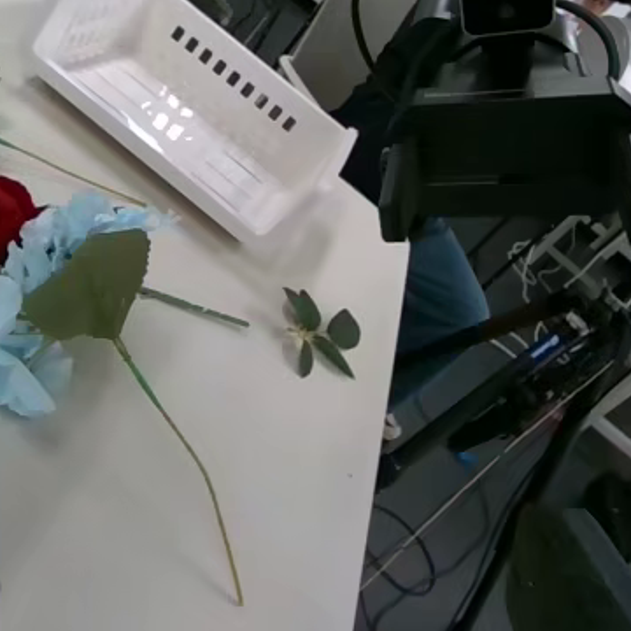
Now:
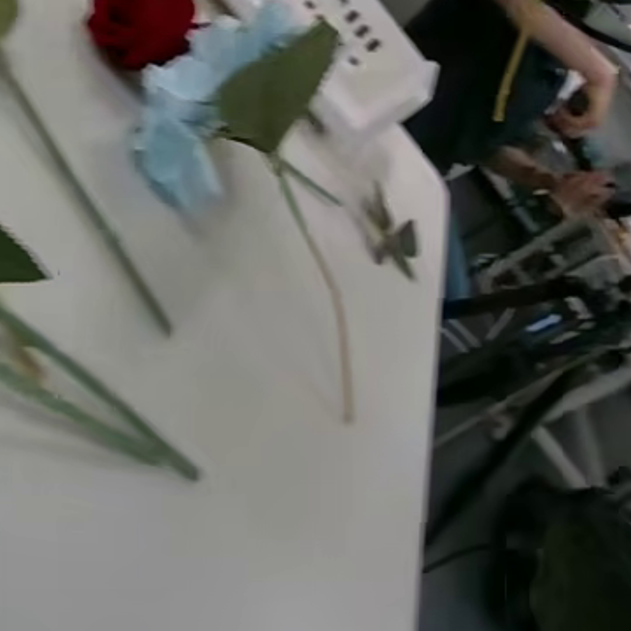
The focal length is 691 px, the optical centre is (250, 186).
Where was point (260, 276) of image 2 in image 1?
[133, 460]
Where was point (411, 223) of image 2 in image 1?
[344, 312]
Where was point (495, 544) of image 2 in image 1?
hidden
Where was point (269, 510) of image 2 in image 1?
out of view
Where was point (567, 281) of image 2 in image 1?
[566, 294]
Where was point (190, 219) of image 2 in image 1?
[43, 426]
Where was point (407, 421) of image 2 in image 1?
[328, 566]
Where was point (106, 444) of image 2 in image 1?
out of view
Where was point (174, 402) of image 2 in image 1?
out of view
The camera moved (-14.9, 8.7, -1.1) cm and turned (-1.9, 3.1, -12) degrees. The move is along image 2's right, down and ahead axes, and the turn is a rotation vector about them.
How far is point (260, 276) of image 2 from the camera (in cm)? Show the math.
Match in image 1: (133, 460)
Lens distortion: small
Without the rotation = (133, 460) rotated by (1.9, -3.1, 12) degrees = (44, 403)
Parallax in x = 44 − 260 = -216 px
Pixels from centre = 44 − 250 = -206 px
Depth = (focal length × move right − pixels from centre × move ahead) ÷ parallax = (691 × (-14.9) − (-206) × (-1.1)) ÷ (-216) = (-10295.9 − 226.6) ÷ (-216) = -10522.5 ÷ (-216) = 48.7 cm
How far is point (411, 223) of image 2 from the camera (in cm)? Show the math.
Match in image 1: (344, 312)
Lens distortion: small
Without the rotation = (344, 312) rotated by (1.9, -3.1, 12) degrees = (280, 301)
Parallax in x = 280 − 411 = -131 px
Pixels from centre = 280 − 250 = 30 px
Depth = (focal length × move right − pixels from centre × move ahead) ÷ parallax = (691 × (-14.9) − 30 × (-1.1)) ÷ (-131) = (-10295.9 − (-33)) ÷ (-131) = -10262.9 ÷ (-131) = 78.3 cm
